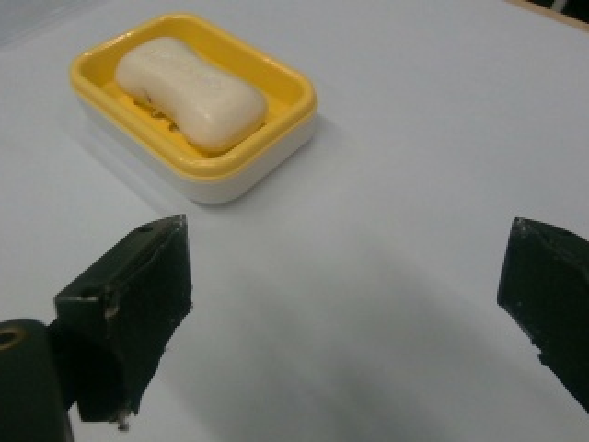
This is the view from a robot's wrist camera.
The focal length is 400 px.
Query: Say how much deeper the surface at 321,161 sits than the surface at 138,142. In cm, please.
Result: 3.6
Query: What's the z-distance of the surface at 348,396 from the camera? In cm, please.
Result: 16.7
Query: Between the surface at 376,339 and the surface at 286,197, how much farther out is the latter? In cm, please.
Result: 4.4
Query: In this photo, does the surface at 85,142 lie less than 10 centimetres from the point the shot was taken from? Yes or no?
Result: no
